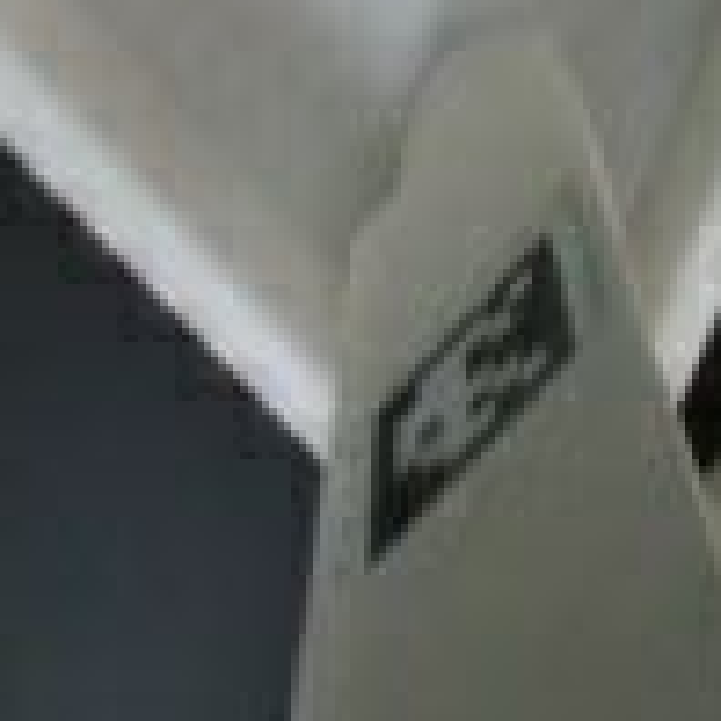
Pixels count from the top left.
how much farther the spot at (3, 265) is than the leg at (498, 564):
113mm
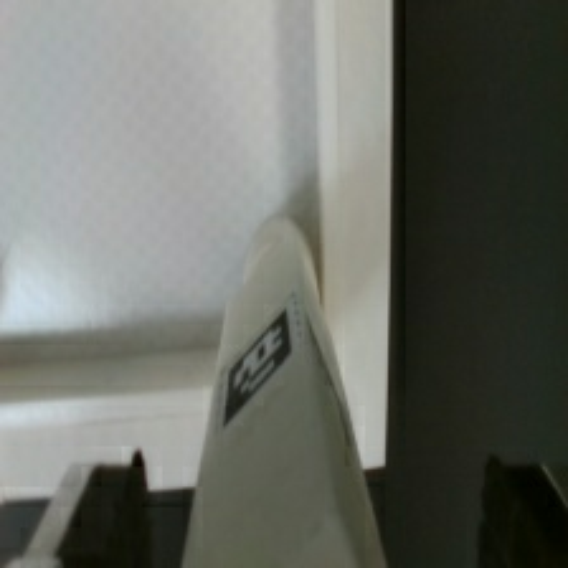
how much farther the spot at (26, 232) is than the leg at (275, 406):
98mm
